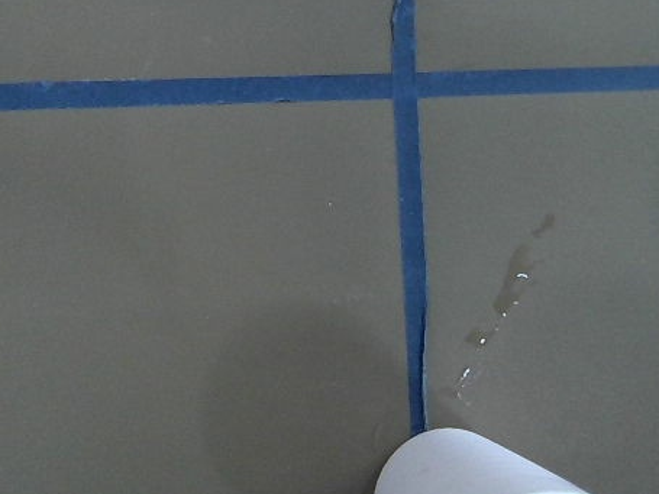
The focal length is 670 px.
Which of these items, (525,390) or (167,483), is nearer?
(167,483)

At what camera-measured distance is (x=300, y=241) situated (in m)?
0.256

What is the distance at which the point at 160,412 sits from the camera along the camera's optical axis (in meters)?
0.252

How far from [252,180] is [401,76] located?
7.0cm

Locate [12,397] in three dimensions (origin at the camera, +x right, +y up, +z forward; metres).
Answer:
(-0.115, -0.055, 0.242)

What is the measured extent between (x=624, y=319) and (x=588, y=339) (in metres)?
0.018

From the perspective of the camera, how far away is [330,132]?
0.255 m

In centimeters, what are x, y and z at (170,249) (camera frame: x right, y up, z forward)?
(-5.9, -0.1, 24.8)

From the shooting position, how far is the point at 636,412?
0.939 feet

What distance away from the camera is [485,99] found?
26.5cm

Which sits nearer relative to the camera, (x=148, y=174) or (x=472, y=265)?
(x=148, y=174)

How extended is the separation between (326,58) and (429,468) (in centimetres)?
15.2

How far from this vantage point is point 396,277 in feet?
0.865

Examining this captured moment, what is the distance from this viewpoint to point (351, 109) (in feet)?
0.839

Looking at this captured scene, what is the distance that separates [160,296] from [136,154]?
0.053 meters

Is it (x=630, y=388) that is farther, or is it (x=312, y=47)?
(x=630, y=388)

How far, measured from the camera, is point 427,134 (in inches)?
10.31

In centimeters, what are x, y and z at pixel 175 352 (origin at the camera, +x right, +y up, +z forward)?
(-5.7, -3.9, 25.1)

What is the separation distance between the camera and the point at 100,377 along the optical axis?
0.247 metres

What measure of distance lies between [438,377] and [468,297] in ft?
0.110

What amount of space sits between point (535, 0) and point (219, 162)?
0.140 m
